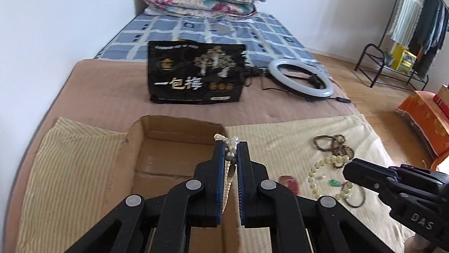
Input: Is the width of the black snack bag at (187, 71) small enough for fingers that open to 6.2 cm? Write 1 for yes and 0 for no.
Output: 0
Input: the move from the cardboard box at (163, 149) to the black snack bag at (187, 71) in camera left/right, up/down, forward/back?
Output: right: 3 cm / up: 16 cm / forward: 9 cm
